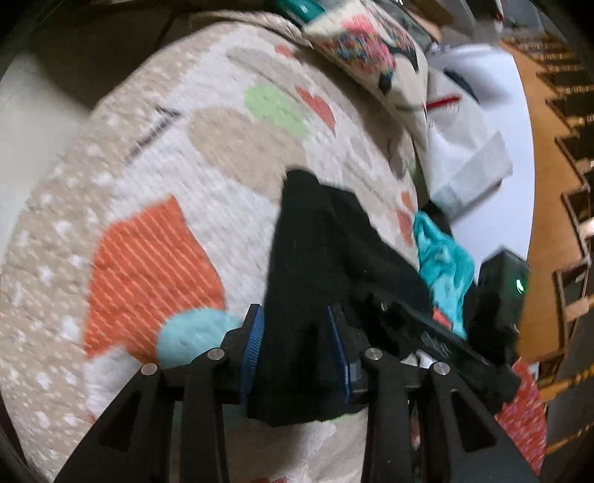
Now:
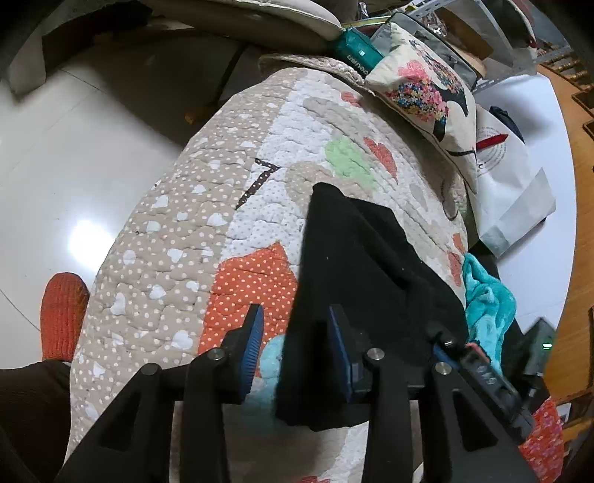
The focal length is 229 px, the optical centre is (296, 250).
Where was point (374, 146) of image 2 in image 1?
[308, 97]
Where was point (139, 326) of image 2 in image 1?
[34, 317]
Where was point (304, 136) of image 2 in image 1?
[222, 82]
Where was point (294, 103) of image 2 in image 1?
[217, 52]
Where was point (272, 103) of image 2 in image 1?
[191, 54]
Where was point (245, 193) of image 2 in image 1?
[139, 146]
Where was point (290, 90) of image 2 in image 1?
[215, 42]
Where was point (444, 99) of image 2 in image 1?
[391, 54]
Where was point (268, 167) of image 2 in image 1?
[171, 116]
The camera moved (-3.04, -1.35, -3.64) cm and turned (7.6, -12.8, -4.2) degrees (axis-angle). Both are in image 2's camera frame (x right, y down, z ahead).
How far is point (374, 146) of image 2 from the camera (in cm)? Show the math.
Match in image 1: (308, 97)
Lens distortion: too large to triangulate
Depth ≈ 34.1 cm
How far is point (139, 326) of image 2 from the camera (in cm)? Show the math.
Match in image 1: (34, 317)
Lens distortion: too large to triangulate
Depth ≈ 11.9 cm
